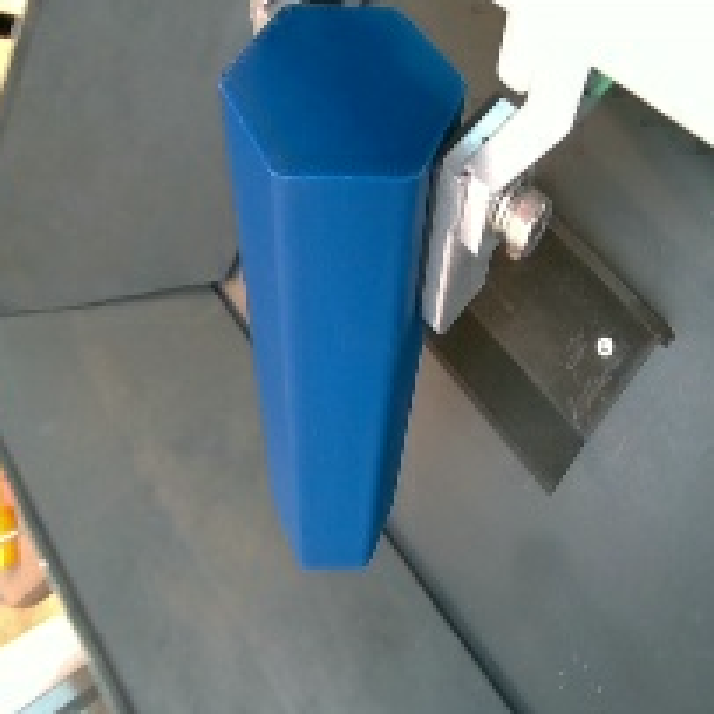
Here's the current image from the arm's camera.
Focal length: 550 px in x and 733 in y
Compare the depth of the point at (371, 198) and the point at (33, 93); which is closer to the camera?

The point at (371, 198) is nearer the lens.

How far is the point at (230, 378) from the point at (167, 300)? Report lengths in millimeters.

About 88 millimeters apart.

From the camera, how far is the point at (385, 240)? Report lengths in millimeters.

Somewhere near 106 millimeters.

